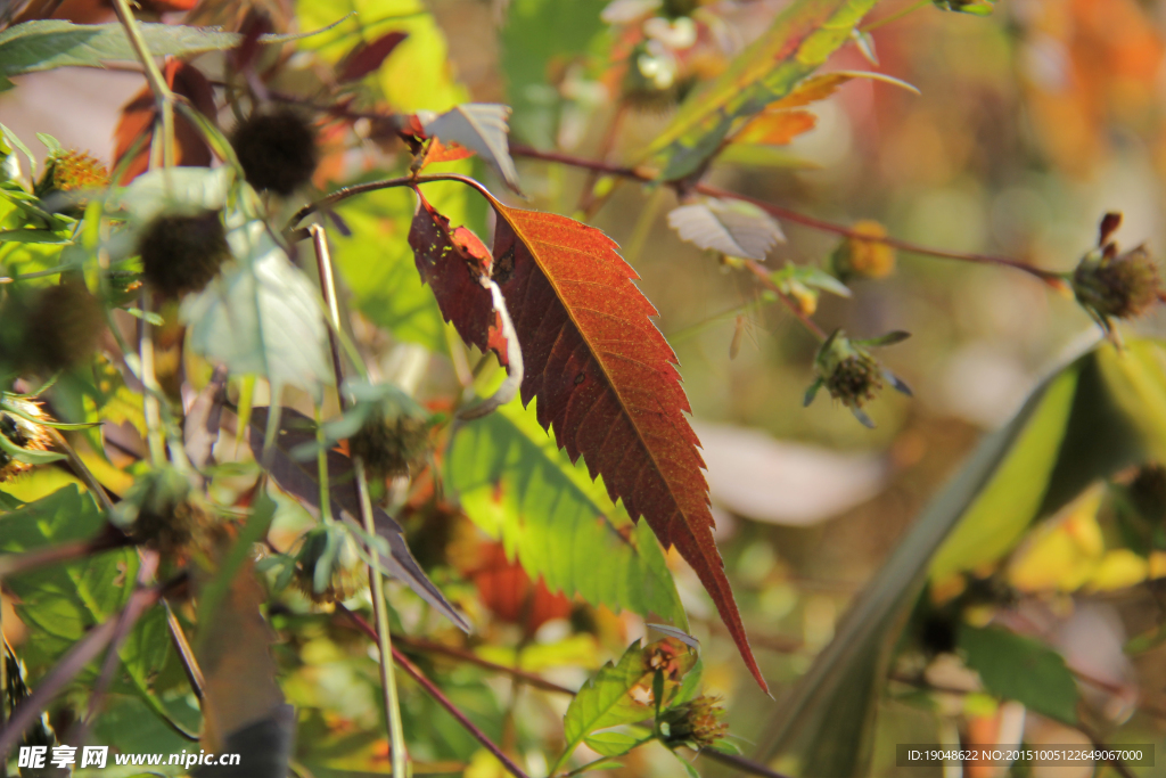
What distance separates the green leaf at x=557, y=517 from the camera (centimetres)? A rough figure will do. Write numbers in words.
Fourteen centimetres
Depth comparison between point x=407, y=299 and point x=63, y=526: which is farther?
Point x=407, y=299
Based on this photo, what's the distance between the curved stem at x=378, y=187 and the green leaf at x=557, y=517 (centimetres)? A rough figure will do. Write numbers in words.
Six centimetres
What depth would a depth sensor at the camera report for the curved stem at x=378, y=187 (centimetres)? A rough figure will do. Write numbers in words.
Ten centimetres
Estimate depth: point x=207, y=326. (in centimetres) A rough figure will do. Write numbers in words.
Eight centimetres
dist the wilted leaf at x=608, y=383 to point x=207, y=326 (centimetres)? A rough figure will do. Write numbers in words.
Five centimetres
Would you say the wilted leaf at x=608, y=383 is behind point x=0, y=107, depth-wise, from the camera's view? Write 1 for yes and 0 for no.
0
